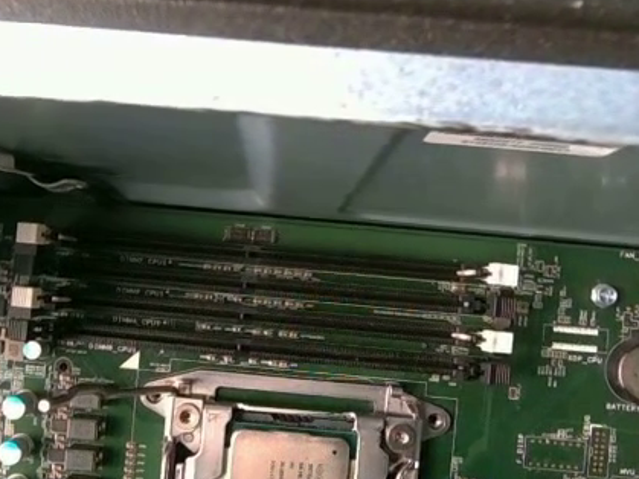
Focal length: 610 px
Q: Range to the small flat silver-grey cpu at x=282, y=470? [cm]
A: 18.8 centimetres.
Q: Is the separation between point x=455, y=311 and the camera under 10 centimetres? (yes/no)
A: No.
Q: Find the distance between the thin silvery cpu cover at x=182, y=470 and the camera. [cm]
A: 18.9 centimetres.
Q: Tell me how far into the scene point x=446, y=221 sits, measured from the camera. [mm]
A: 198 millimetres.
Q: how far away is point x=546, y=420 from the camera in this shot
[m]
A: 0.204 metres.
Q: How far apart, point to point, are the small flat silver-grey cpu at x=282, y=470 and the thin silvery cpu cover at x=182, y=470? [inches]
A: 1.3 inches.
